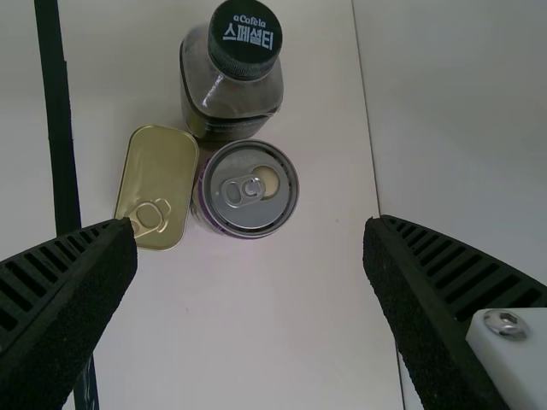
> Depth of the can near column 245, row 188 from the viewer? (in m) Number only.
0.185
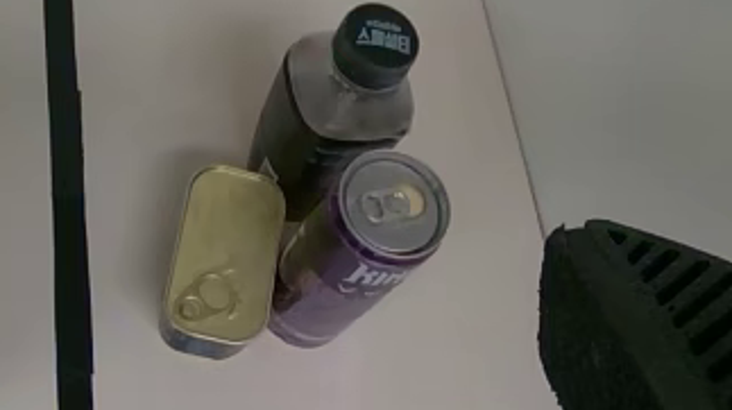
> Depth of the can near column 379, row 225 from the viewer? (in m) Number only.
0.400
